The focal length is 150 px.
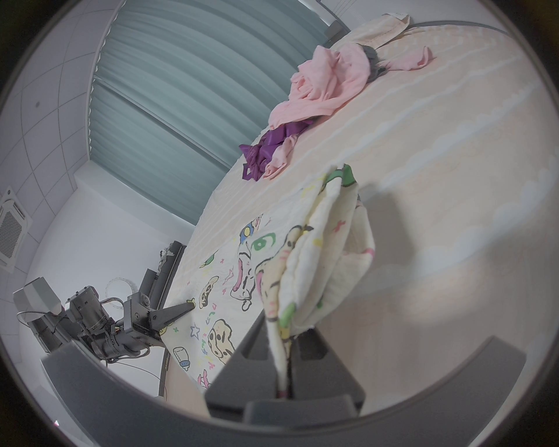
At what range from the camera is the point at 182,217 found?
242.0cm

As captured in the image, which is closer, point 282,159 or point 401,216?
point 401,216

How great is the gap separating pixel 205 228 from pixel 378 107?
2.661 feet

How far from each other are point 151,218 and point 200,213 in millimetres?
886

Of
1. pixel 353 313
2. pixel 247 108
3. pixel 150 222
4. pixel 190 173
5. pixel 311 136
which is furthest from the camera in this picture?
pixel 150 222

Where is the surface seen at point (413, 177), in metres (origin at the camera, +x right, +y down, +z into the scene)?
(0.106, -0.036, 0.091)

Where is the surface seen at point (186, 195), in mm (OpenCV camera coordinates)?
(-1374, -421, 2014)

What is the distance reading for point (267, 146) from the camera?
0.350m

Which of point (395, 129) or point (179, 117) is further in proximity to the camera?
point (179, 117)

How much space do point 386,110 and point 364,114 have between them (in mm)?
40

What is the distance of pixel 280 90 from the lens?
1032 millimetres

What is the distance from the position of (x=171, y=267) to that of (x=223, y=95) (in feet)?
8.024

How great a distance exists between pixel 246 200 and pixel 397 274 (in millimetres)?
366

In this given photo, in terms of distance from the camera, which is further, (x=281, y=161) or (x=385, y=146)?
(x=281, y=161)

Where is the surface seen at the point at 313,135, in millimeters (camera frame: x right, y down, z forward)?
(72, -184, 279)

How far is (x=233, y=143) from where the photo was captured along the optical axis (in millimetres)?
1445

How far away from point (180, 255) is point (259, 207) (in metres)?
2.595

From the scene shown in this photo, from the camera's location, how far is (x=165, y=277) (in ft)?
6.366

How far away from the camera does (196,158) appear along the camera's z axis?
1560 millimetres

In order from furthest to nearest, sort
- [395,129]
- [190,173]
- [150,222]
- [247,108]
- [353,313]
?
1. [150,222]
2. [190,173]
3. [247,108]
4. [395,129]
5. [353,313]

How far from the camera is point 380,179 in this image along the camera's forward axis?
0.118 meters

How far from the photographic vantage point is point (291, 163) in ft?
0.948

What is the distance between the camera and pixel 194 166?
164.4 cm
